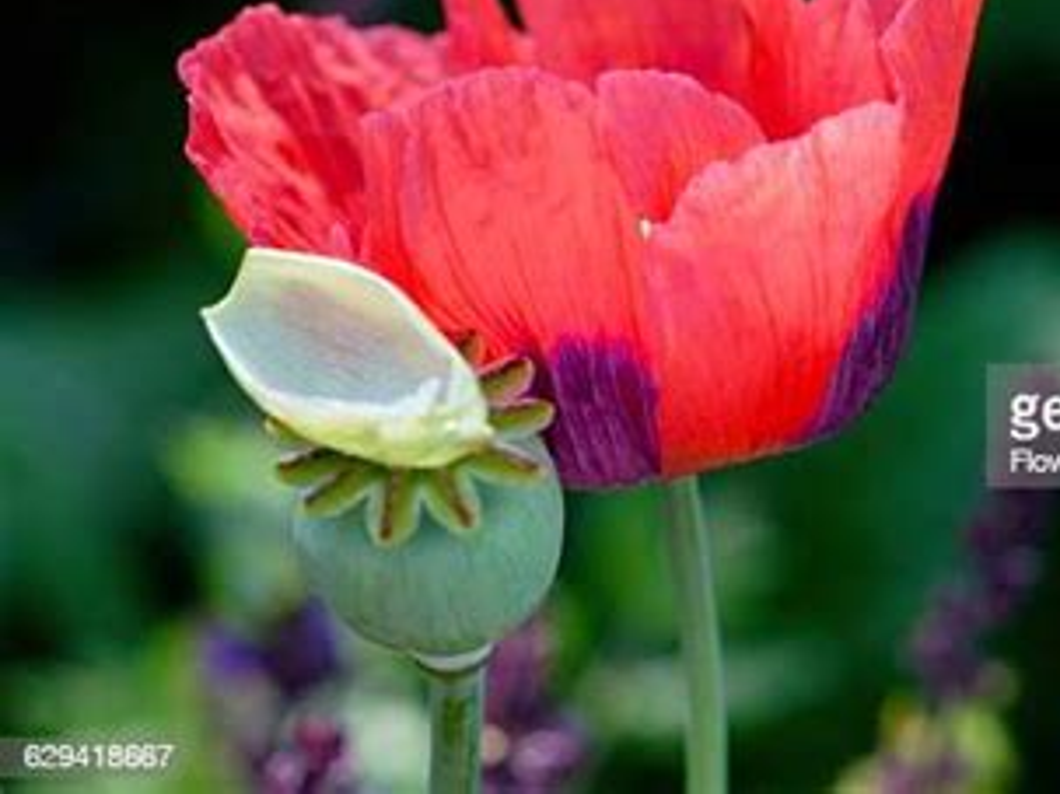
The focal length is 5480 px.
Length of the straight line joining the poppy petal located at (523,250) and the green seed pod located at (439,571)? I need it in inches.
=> Estimated: 2.3 inches.
